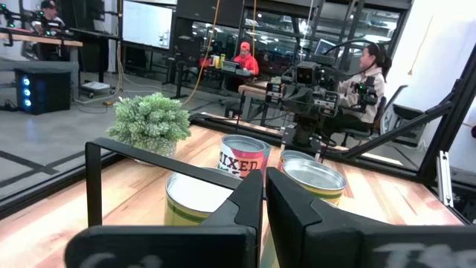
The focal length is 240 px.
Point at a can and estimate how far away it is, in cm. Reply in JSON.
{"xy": [242, 153], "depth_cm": 26.1}
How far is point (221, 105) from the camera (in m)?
4.23
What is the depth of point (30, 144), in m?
2.29
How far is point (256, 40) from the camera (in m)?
4.17
